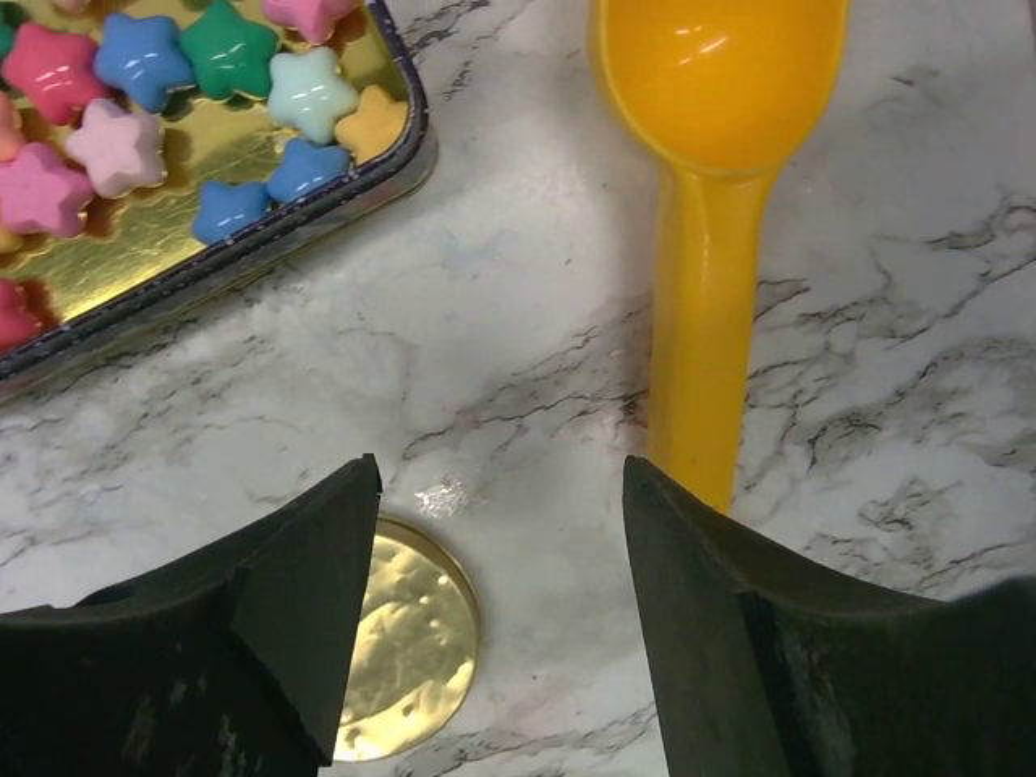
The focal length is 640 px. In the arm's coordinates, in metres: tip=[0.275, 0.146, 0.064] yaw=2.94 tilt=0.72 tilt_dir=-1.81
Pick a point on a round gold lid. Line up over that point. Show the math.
Round gold lid: pixel (415, 654)
Where the gripper would land: (500, 430)
Offset right in the image ≈ -0.028 m
Offset up in the image ≈ -0.070 m
Image right, in the arm's axes = (cos(yaw), sin(yaw)) = (cos(2.94), sin(2.94)) = (-0.980, 0.200)
Image up, in the arm's axes = (-sin(yaw), cos(yaw)) = (-0.200, -0.980)
Move = offset right × image right + offset up × image up = -0.028 × (-0.980, 0.200) + (-0.070) × (-0.200, -0.980) = (0.041, 0.063) m
Goal = tip + move = (0.275, 0.146) + (0.041, 0.063) = (0.316, 0.209) m
Length of the move = √(0.041² + 0.063²) = 0.075 m
Lined up before the move (within 0.02 m)? 0.075 ≥ 0.02, so no
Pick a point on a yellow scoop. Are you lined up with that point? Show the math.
Yellow scoop: pixel (721, 84)
Where the gripper would land: (500, 430)
Offset right in the image ≈ 0.054 m
Offset up in the image ≈ 0.090 m
Image right, in the arm's axes = (cos(yaw), sin(yaw)) = (cos(2.94), sin(2.94)) = (-0.980, 0.200)
Image up, in the arm's axes = (-sin(yaw), cos(yaw)) = (-0.200, -0.980)
Move = offset right × image right + offset up × image up = 0.054 × (-0.980, 0.200) + 0.090 × (-0.200, -0.980) = (-0.071, -0.077) m
Goal = tip + move = (0.275, 0.146) + (-0.071, -0.077) = (0.204, 0.069) m
Length of the move = √((-0.071)² + (-0.077)²) = 0.105 m
Lined up (within 0.02 m)? 0.105 ≥ 0.02, so no
